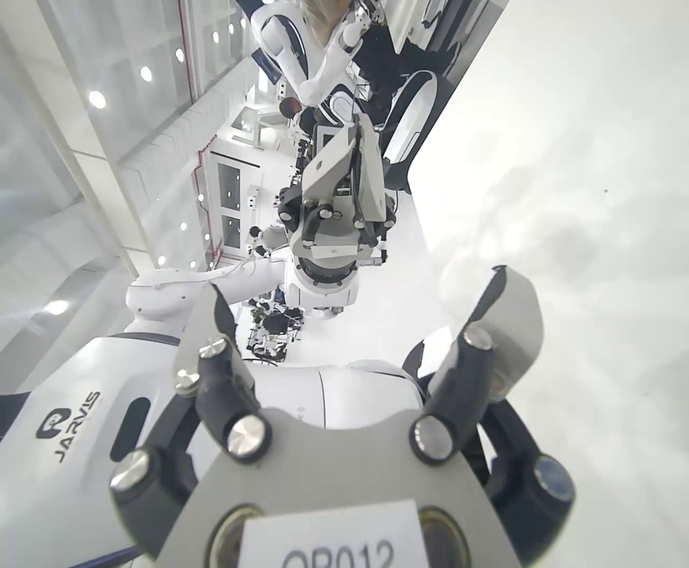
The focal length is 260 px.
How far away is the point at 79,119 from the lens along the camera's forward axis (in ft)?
10.663

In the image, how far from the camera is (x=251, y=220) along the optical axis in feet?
19.081

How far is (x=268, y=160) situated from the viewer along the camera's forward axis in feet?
17.875

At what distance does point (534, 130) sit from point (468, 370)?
30.2cm

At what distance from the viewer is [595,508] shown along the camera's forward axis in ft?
0.501

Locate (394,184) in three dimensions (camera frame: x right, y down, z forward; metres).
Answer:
(0.307, -0.571, 1.631)

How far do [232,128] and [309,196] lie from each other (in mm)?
6520

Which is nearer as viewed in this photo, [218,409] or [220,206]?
[218,409]

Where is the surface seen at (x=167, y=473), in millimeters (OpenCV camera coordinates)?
(-47, 53, 61)

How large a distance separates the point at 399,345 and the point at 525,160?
1.641 metres

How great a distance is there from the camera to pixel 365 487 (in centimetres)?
4.9

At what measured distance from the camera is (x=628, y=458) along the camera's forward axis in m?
0.145

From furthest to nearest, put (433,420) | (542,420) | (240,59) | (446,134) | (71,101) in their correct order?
(240,59) > (71,101) > (446,134) > (542,420) > (433,420)

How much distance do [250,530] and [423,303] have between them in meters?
1.619

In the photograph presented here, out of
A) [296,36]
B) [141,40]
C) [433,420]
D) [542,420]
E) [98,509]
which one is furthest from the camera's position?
[141,40]

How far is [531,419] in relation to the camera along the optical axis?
0.200 meters

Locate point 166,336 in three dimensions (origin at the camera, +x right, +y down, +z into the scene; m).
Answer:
(-0.338, 0.125, 0.438)

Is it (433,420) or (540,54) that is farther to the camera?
(540,54)

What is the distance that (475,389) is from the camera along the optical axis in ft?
0.213

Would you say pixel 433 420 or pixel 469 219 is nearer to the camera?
pixel 433 420

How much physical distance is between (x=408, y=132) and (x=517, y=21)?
1.136m

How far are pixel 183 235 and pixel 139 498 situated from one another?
6.866m

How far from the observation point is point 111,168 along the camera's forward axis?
374.0 cm
